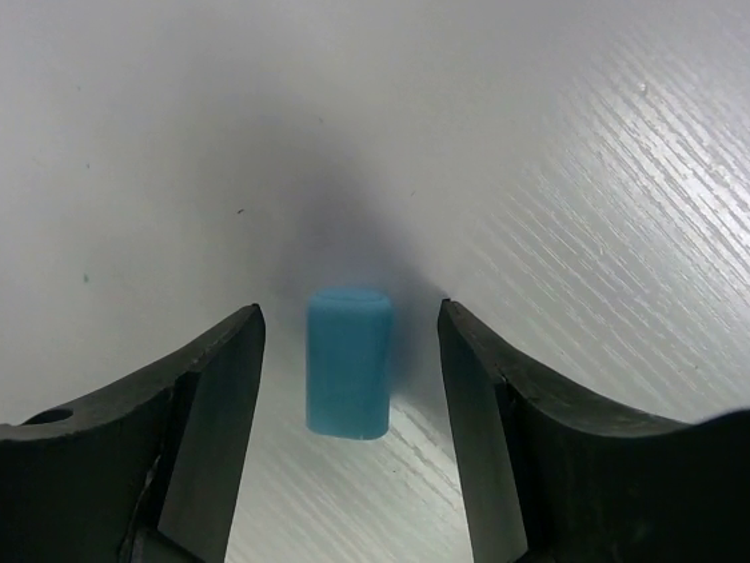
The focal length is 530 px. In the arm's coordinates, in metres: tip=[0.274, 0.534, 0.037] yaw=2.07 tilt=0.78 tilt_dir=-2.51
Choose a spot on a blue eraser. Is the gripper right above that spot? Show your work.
Blue eraser: pixel (350, 319)
Where the gripper would land: (351, 314)
Error right in the picture ≈ 0.000 m
Error up in the picture ≈ -0.001 m
Picture right, in the arm's axes = (cos(yaw), sin(yaw)) = (cos(2.07), sin(2.07)) = (-0.479, 0.878)
Picture up, in the arm's axes = (-sin(yaw), cos(yaw)) = (-0.878, -0.479)
Move = error right · picture right + error up · picture up = 0.000 · (-0.479, 0.878) + (-0.001) · (-0.878, -0.479) = (0.001, 0.000) m
New position = tip + move = (0.274, 0.534) + (0.001, 0.000) = (0.275, 0.534) m
Length of the move = √(0.001² + 0.000²) = 0.001 m
Lined up (within 0.02 m)? 0.001 < 0.02, so yes
